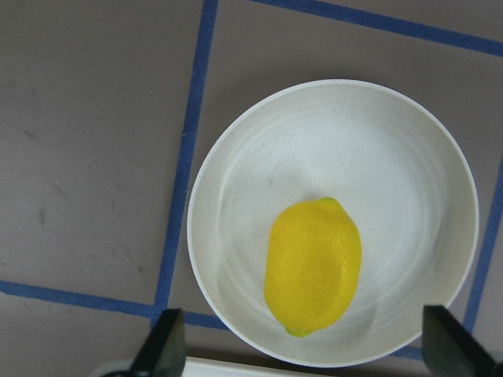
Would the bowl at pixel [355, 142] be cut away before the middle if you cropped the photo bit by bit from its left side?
No.

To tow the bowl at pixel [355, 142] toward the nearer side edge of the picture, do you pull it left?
No.

